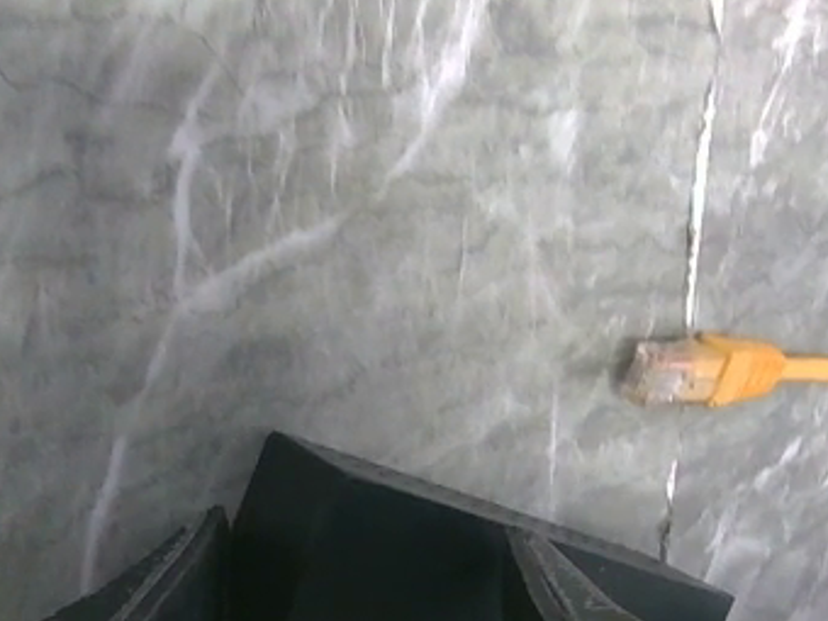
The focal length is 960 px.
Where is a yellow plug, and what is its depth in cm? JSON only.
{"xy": [700, 371], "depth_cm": 19.1}
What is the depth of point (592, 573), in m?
0.172
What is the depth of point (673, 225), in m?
0.192
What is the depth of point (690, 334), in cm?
20.2
